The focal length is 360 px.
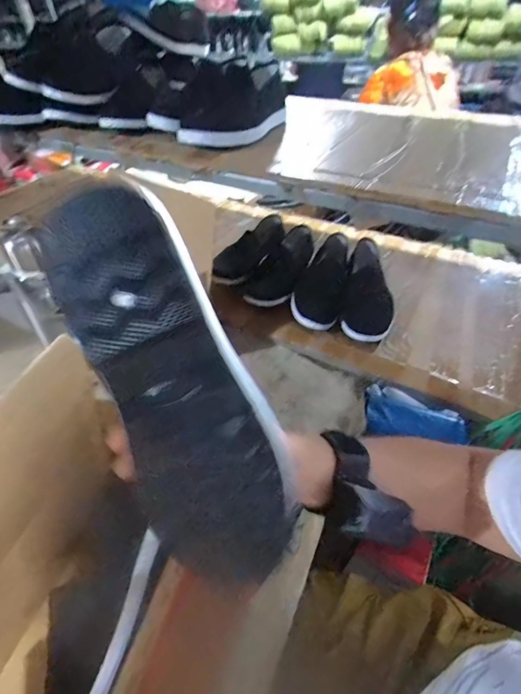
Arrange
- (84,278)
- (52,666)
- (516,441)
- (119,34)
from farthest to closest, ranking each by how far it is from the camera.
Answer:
(119,34) > (516,441) > (52,666) > (84,278)

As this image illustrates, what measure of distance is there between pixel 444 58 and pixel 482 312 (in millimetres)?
1087

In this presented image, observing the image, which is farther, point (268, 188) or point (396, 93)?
point (396, 93)

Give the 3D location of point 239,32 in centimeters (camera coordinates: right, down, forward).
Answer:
(-13.1, -195.3, 223.9)

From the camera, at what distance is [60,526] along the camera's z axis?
349mm

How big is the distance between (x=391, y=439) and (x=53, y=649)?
354 millimetres

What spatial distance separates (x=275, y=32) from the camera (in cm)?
207.4

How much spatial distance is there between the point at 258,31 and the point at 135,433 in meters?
2.741

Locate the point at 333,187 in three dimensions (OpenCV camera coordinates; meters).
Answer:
(0.094, -0.204, 0.461)

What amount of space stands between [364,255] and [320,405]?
0.372 meters

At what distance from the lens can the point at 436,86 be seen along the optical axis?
130.6cm

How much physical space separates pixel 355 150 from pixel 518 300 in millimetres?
509

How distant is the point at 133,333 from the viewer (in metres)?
0.194

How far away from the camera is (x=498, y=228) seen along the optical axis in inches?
16.41

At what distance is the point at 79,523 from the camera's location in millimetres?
358

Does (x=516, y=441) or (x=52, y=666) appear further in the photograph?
(x=516, y=441)

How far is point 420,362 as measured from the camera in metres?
0.651

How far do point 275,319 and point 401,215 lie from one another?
307mm

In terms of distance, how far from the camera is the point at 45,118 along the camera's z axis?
67.0 centimetres

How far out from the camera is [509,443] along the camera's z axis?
1.958 feet

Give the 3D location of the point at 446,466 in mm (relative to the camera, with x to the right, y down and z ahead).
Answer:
(169, 109, 329)

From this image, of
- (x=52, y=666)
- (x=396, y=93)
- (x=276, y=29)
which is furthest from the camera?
(x=276, y=29)

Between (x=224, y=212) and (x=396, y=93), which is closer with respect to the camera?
(x=224, y=212)
